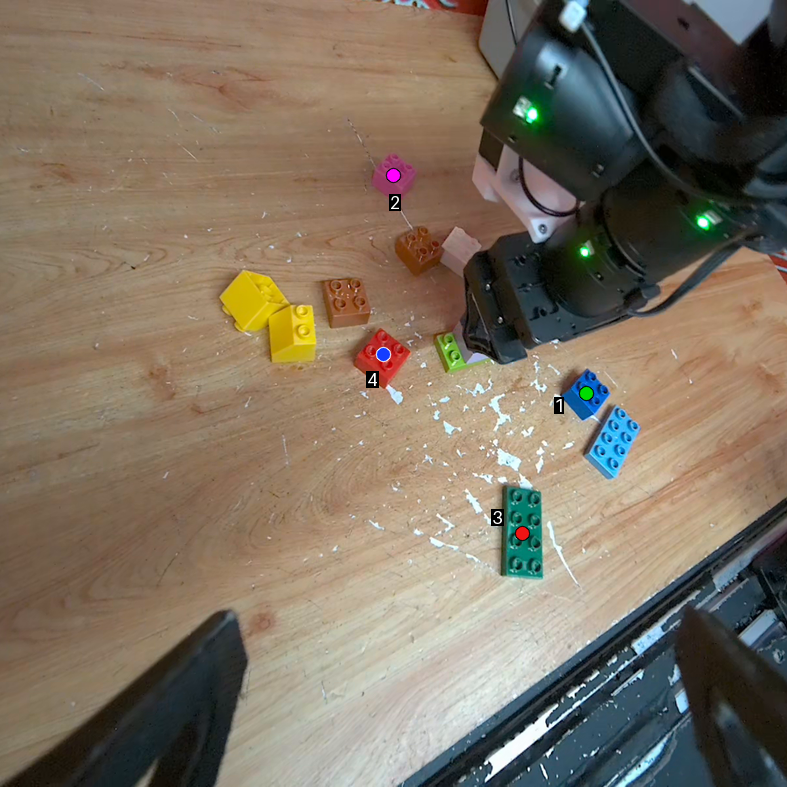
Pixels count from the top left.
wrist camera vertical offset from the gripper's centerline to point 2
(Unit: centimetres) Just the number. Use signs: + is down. -6.1
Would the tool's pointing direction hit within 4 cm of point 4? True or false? False
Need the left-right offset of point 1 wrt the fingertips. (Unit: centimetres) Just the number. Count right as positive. +12.3
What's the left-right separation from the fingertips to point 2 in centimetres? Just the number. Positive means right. -6.0
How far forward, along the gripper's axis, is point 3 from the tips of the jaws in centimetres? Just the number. 19.9
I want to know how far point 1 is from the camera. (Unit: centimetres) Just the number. 41.4
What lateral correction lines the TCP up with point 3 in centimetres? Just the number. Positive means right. +5.4
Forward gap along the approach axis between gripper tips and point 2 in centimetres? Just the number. 40.6
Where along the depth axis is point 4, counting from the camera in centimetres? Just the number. 35.6
